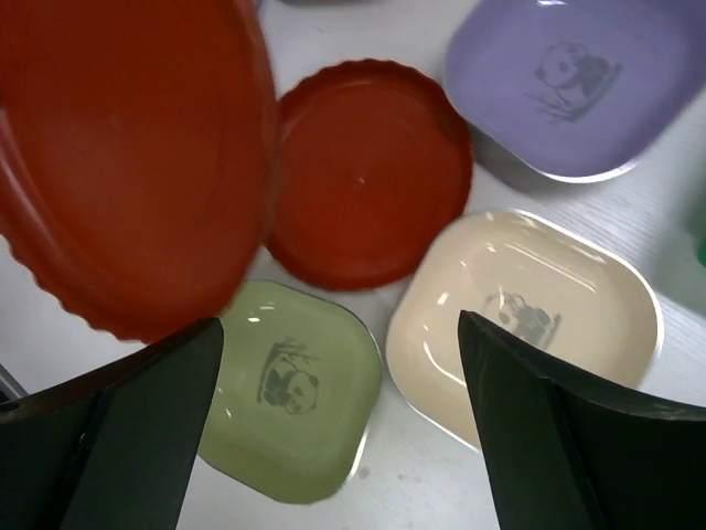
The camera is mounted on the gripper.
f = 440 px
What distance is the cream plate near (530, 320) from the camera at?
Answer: 293 mm
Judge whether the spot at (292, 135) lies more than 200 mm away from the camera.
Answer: yes
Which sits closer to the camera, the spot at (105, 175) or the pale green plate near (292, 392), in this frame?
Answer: the spot at (105, 175)
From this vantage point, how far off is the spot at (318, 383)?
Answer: 330 mm
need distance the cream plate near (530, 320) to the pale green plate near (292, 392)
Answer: 181 mm
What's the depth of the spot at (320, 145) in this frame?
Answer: 344 mm
